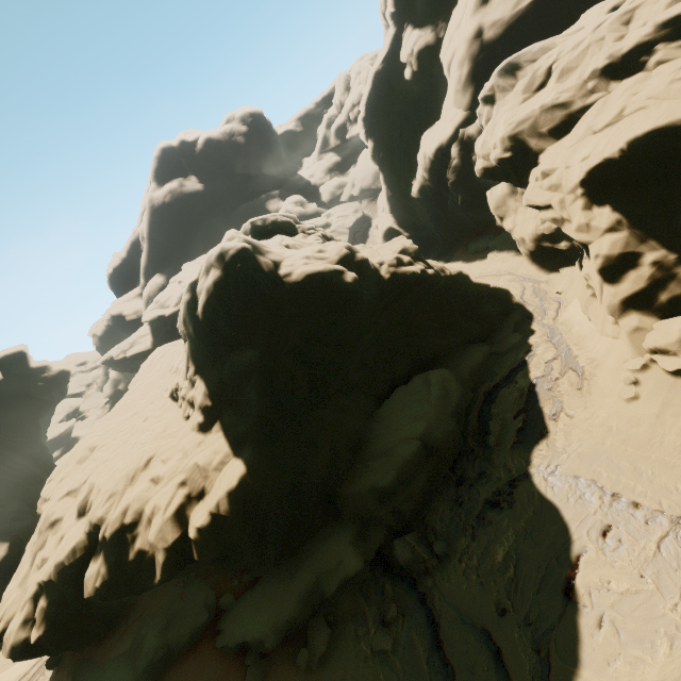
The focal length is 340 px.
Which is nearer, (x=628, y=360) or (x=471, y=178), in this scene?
(x=628, y=360)

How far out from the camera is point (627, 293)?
1151cm

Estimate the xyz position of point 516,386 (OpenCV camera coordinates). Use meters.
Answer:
(7.48, 1.97, 14.46)

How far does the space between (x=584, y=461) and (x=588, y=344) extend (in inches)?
202

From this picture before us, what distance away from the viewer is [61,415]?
79062 mm

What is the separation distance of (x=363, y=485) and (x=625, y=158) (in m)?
14.1

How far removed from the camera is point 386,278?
14.8 m

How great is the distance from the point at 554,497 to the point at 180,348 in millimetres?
22083

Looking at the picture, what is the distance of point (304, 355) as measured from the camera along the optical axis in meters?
13.3

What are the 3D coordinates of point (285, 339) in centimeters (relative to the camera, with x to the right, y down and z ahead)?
(-203, -2, 1259)

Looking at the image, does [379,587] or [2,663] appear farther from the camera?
[2,663]

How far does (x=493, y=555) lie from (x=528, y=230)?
1884 cm

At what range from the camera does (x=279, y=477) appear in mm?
11008

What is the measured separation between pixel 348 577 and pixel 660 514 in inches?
334

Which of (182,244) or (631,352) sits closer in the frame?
(631,352)

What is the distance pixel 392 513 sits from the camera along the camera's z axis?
38.2 feet

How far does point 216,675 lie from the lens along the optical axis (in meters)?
10.6

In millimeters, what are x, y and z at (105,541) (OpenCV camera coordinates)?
(-8059, 6889, 11695)

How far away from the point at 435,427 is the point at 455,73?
89.5 feet

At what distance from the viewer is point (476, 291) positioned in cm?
1866

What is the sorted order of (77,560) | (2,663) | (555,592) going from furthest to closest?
(2,663) → (77,560) → (555,592)

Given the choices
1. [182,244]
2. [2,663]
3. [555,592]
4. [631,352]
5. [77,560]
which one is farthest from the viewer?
[182,244]

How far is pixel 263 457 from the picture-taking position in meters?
11.1
